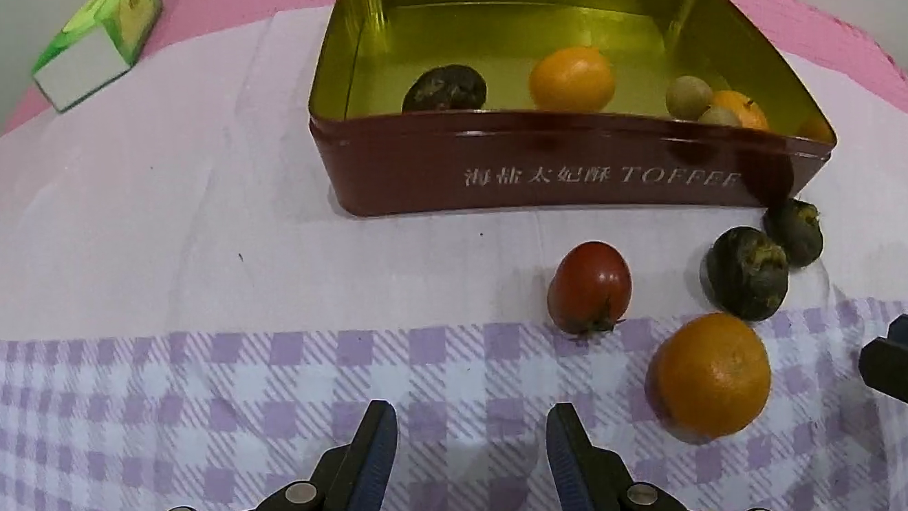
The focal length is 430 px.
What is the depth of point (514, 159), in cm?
14.3
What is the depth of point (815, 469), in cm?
12.6
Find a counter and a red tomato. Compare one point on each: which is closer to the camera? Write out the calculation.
Counter: pixel (124, 222), depth ≈ 16.6 cm
Red tomato: pixel (589, 288), depth ≈ 13.2 cm
Comparison: 13.2 < 16.6
Closer: red tomato
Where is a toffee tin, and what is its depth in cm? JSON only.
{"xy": [536, 181], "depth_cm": 15.4}
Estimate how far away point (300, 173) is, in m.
0.175
